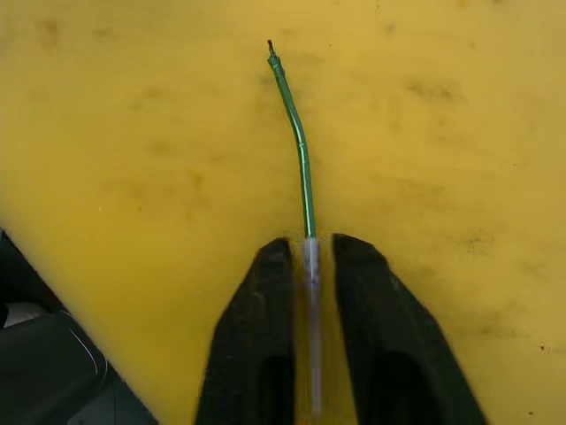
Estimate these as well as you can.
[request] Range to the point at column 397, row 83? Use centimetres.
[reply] 12cm
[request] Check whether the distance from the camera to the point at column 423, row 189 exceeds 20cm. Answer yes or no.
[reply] no
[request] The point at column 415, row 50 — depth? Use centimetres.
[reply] 13cm
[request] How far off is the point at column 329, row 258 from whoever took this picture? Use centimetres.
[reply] 10cm
